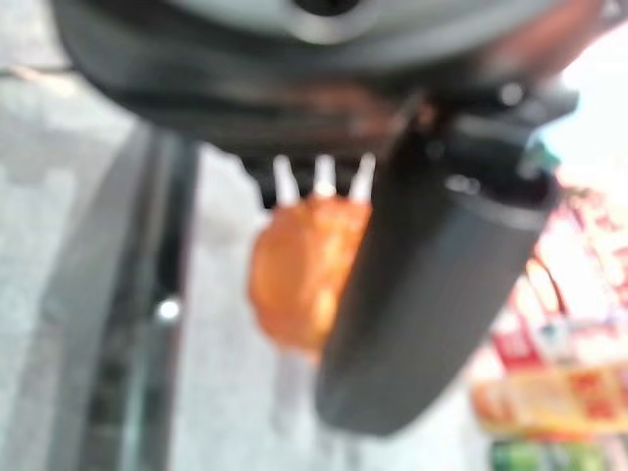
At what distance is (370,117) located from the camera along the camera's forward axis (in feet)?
0.168

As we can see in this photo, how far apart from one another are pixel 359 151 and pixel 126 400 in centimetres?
13.6

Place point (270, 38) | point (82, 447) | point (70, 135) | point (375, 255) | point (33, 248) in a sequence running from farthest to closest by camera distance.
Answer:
point (70, 135), point (33, 248), point (82, 447), point (375, 255), point (270, 38)

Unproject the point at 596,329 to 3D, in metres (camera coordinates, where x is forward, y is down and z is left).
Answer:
(0.324, 0.091, -0.293)

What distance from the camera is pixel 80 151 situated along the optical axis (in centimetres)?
15.6

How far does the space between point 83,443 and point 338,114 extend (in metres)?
0.146

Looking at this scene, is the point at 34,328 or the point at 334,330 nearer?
the point at 334,330

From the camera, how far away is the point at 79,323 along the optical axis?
0.415 ft

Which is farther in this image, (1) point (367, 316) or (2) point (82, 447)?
(2) point (82, 447)

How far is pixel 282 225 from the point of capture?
0.139 m

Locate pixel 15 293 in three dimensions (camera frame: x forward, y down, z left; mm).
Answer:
(121, 20, 129)

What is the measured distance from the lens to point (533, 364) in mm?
332

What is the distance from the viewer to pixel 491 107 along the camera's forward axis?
0.156 feet

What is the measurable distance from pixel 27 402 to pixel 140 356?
39mm

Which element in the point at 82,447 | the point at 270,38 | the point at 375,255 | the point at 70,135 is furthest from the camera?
the point at 70,135

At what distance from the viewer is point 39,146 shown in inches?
5.83

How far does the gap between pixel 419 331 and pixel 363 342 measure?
0.014 metres

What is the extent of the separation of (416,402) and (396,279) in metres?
0.036

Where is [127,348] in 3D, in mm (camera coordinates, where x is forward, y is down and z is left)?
(129, 44, 87)

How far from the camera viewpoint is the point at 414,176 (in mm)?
52

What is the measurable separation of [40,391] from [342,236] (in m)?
0.132

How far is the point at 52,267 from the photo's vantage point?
0.130 meters

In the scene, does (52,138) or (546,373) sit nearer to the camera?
(52,138)
